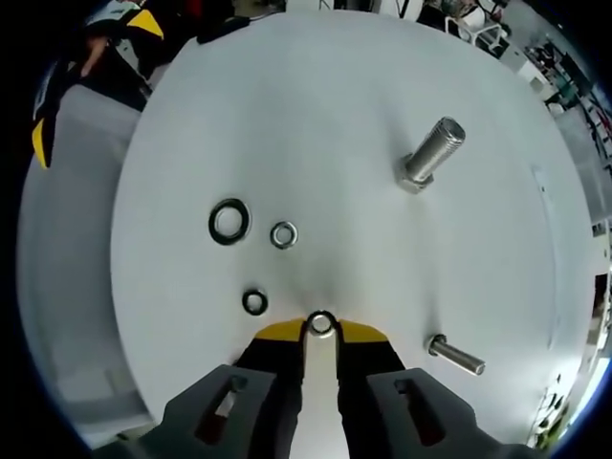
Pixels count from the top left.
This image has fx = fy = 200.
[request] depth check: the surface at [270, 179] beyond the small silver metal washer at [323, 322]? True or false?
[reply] true
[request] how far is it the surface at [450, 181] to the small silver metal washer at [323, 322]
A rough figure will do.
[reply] about 0.16m
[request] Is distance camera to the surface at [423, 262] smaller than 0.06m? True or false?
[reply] false
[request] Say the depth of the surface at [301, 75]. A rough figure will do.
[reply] about 0.17m
